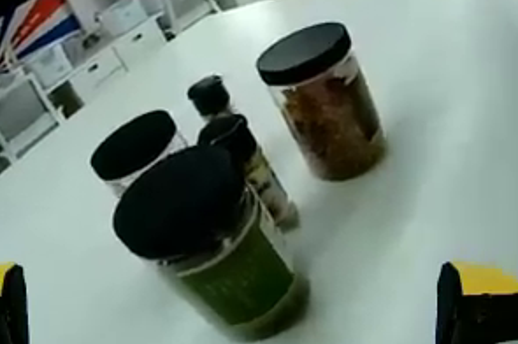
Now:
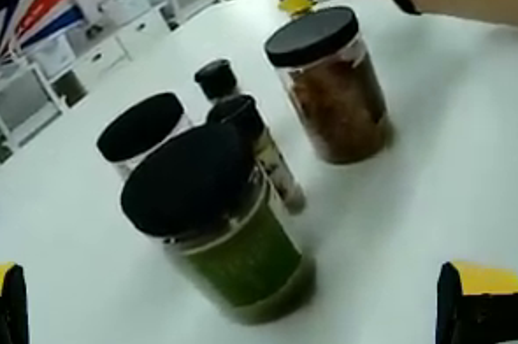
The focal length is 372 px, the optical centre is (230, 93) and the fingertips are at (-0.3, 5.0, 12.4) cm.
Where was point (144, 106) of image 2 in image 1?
[137, 124]
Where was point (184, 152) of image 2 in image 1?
[176, 173]
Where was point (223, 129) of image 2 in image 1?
[214, 150]
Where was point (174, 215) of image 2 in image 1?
[166, 237]
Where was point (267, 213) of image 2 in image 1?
[259, 234]
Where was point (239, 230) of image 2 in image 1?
[231, 251]
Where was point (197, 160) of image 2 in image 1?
[188, 182]
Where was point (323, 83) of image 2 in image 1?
[316, 100]
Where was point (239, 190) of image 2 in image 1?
[231, 211]
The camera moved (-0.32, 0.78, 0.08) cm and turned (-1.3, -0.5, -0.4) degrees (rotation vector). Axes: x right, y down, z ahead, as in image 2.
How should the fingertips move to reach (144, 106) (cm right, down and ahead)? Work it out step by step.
In image 1: (137, 124)
Lens distortion: small
With the camera's turn undone = (137, 124) rotated by (1.3, 0.5, 0.4) degrees = (140, 115)
Parallax in y = 115 - 106 = 9 px, too small to triangulate
Estimated depth: about 34.1 cm
Right of the camera = (x - centre x) * depth / focal length = (144 - 230) * 34.1 / 372 = -7.9 cm
Down from the camera = (y - centre y) * depth / focal length = (106 - 93) * 34.1 / 372 = 1.2 cm
Offset = (right, down, depth) - fingertips = (-7.9, 1.2, 34.1) - (-0.3, 5.0, 12.4) = (-7.6, -3.8, 21.7) cm
Is that point where the fingertips would close? no
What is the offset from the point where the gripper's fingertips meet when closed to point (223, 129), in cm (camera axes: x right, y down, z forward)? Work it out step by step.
In image 1: (214, 150)
Lens distortion: small
With the camera's turn undone = (214, 150) rotated by (1.3, 0.5, 0.4) degrees = (217, 141)
Parallax in y = 141 - 129 = 12 px
Pixels from centre = 141 - 93 = 48 px
Depth = (focal length * move down - pixels from centre * move ahead) / parallax = (372 * 0.78 - 48 * 0.08) / 12 = (290.16 - 3.84) / 12 = 286.32 / 12 = 23.9 cm
Right of the camera = (x - centre x) * depth / focal length = (223 - 230) * 23.9 / 372 = -0.4 cm
Down from the camera = (y - centre y) * depth / focal length = (129 - 93) * 23.9 / 372 = 2.3 cm
Offset = (right, down, depth) - fingertips = (-0.4, 2.3, 23.9) - (-0.3, 5.0, 12.4) = (-0.1, -2.7, 11.5) cm
Is that point where the fingertips would close? no
